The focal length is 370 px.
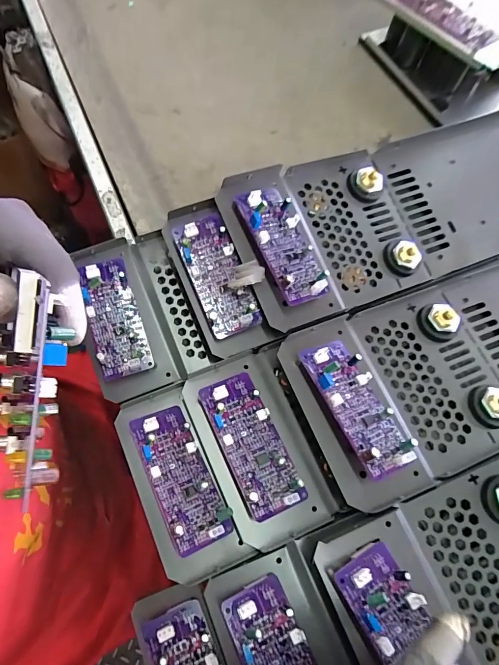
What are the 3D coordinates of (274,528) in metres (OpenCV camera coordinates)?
(0.018, 0.162, 0.294)

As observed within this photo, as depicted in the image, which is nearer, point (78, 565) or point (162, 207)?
point (78, 565)

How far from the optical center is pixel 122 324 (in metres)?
0.340

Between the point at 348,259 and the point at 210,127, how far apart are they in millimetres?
270

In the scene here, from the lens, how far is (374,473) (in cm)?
27.8

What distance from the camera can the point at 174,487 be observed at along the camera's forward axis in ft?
0.925

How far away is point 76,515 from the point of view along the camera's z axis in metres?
0.336

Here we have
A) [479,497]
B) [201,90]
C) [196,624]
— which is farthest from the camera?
[201,90]

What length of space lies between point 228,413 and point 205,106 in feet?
1.387

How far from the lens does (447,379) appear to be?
0.354 meters

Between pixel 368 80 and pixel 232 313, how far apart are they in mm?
411

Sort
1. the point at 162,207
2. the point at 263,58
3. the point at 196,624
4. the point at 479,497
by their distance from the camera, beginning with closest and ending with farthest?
the point at 196,624, the point at 479,497, the point at 162,207, the point at 263,58

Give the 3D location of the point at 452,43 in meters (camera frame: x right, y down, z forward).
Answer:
(0.234, -0.338, 0.501)

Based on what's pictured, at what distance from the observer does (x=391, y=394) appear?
33.6 cm

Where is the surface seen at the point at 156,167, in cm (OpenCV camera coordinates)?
(-11.6, -19.7, 46.0)

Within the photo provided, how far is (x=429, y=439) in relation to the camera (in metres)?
0.326

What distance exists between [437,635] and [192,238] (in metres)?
0.337

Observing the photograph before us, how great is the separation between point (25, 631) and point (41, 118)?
704 millimetres

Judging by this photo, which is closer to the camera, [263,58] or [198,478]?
[198,478]

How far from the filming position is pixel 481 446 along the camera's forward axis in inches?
13.10

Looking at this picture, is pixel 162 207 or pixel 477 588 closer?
pixel 477 588

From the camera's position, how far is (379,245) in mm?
400

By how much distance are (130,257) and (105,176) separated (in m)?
0.150
